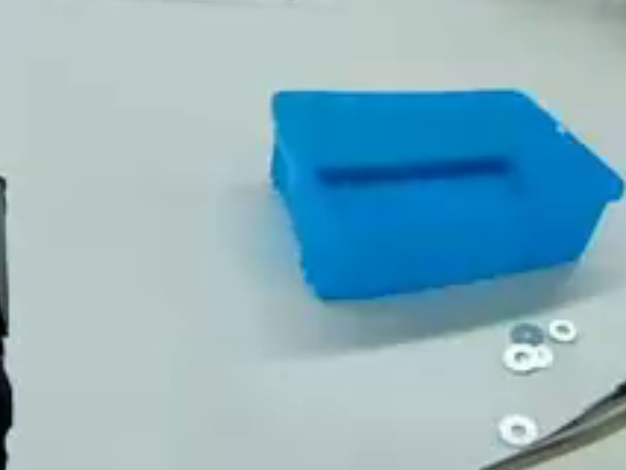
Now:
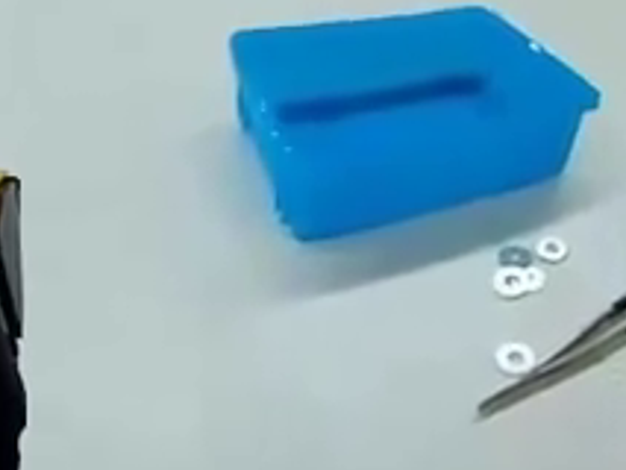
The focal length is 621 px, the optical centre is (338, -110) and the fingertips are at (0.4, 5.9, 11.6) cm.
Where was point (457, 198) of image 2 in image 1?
[476, 273]
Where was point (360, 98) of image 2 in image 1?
[392, 169]
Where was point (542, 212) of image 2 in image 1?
[556, 295]
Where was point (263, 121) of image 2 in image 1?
[296, 182]
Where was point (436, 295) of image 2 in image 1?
[448, 365]
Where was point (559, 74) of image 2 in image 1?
[586, 162]
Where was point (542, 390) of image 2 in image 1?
[542, 462]
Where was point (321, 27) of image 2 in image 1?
[360, 96]
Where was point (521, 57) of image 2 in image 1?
[550, 141]
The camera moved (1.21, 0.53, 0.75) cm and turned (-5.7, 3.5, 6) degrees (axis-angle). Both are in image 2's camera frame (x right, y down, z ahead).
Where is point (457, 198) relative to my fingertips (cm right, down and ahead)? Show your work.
Same point in image 1: (476, 273)
Lens distortion: too large to triangulate
Depth ≈ 27.0 cm
Right of the camera ≈ 5.7 cm
Down from the camera ≈ 14.9 cm
From the fingertips = (right, down, depth) − fingertips = (5.7, 14.9, 27.0) − (0.4, 5.9, 11.6) = (5.3, 9.0, 15.4) cm
Between the fingers? no
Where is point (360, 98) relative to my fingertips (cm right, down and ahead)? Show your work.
Same point in image 1: (392, 169)
Lens distortion: too large to triangulate
Depth ≈ 35.6 cm
Right of the camera ≈ 1.3 cm
Down from the camera ≈ 12.4 cm
From the fingertips = (right, down, depth) − fingertips = (1.3, 12.4, 35.6) − (0.4, 5.9, 11.6) = (0.9, 6.5, 24.0) cm
Between the fingers? no
